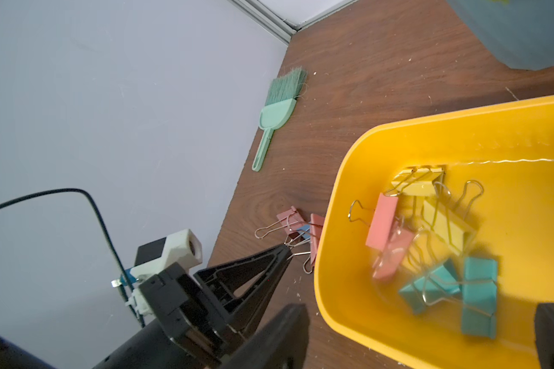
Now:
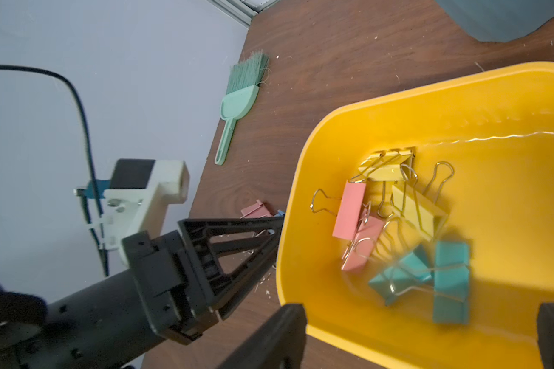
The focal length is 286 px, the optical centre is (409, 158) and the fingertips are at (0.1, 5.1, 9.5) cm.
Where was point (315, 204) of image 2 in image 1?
[352, 214]
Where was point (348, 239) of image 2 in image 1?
[379, 249]
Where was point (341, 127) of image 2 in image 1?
[376, 144]
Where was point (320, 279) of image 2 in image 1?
[351, 285]
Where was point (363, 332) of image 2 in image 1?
[391, 336]
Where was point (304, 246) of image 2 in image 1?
[339, 253]
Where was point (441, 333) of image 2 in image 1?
[468, 345]
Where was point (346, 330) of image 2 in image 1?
[375, 332]
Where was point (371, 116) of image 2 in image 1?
[405, 135]
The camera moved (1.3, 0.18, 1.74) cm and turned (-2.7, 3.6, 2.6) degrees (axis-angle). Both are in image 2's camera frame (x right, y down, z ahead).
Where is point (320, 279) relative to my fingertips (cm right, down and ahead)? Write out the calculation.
In image 1: (351, 285)
Lens distortion: small
Without the rotation = (351, 285) rotated by (2.7, -3.6, -2.6) degrees = (339, 274)
Disparity in x = 339 − 320 = 19 px
Pixels from centre = 339 − 409 = -70 px
Depth = (focal length × move right − pixels from centre × move ahead) / disparity = (286 × 1.3 − (-70) × 1.74) / 19 = (371.8 − (-121.8)) / 19 = 493.6 / 19 = 26.0 cm
Right of the camera ≈ -8.1 cm
Down from the camera ≈ 10.3 cm
Offset = (right, down, depth) − fingertips = (-8.1, 10.3, 26.0) − (0.1, 5.1, 9.5) = (-8.2, 5.2, 16.5) cm
If I closed now, would that point be between the fingertips? no
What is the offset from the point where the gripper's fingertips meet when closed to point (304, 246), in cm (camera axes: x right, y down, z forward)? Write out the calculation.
In image 1: (339, 253)
Lens distortion: small
Without the rotation = (339, 253) rotated by (2.7, -3.6, -2.6) degrees = (325, 243)
Disparity in x = 325 − 304 = 21 px
Pixels from centre = 325 − 409 = -84 px
Depth = (focal length × move right − pixels from centre × move ahead) / disparity = (286 × 1.3 − (-84) × 1.74) / 21 = (371.8 − (-146.16)) / 21 = 517.96 / 21 = 24.7 cm
Right of the camera ≈ -9.1 cm
Down from the camera ≈ 7.1 cm
Offset = (right, down, depth) − fingertips = (-9.1, 7.1, 24.7) − (0.1, 5.1, 9.5) = (-9.2, 2.0, 15.2) cm
If I closed now, would that point be between the fingertips? no
